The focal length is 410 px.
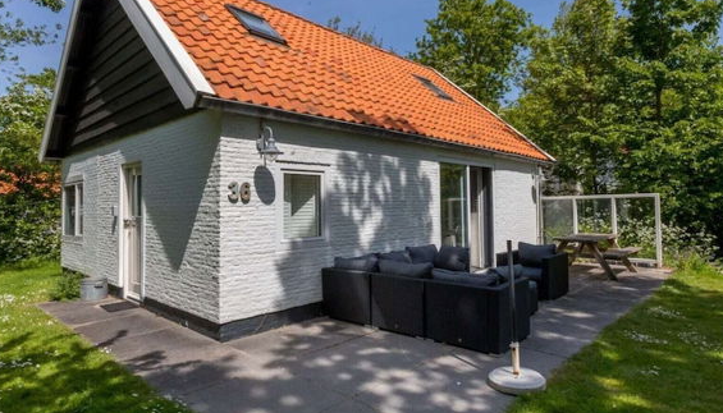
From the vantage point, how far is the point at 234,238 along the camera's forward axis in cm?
553

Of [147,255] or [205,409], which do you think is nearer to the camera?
[205,409]

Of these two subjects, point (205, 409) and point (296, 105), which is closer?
point (205, 409)

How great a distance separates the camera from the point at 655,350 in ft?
16.5

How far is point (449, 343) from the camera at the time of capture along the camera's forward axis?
17.0ft

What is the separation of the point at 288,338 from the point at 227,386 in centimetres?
149

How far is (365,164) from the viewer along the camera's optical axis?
717 centimetres

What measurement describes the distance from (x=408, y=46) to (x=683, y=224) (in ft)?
53.7

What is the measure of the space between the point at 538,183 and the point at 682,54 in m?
6.35

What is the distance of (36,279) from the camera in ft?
34.3

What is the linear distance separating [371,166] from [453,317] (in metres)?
3.14

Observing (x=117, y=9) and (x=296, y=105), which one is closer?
(x=296, y=105)

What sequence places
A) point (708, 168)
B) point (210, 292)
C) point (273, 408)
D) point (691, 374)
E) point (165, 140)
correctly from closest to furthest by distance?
point (273, 408), point (691, 374), point (210, 292), point (165, 140), point (708, 168)

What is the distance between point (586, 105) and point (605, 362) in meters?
14.6

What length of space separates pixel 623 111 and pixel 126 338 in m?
15.5

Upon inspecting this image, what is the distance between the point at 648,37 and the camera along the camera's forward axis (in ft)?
44.2

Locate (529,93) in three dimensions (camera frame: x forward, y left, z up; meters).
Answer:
(21.77, -8.98, 6.07)

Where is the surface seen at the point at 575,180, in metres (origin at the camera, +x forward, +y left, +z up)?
(17.51, -9.10, 1.13)

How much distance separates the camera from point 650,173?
41.4 feet

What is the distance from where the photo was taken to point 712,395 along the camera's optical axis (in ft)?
12.8

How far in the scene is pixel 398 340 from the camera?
544cm

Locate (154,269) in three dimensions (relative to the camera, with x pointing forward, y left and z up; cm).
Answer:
(693, 344, -102)

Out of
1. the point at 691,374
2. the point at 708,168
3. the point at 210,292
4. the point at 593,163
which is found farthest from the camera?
the point at 593,163
